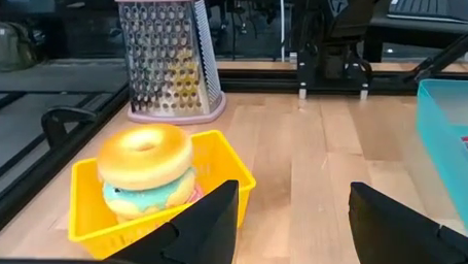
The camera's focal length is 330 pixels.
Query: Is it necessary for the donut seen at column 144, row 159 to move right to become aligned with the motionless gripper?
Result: Yes
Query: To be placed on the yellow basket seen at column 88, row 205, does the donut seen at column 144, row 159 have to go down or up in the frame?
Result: Down
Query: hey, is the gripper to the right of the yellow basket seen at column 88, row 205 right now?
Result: Yes
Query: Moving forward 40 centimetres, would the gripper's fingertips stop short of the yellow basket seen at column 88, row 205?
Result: No
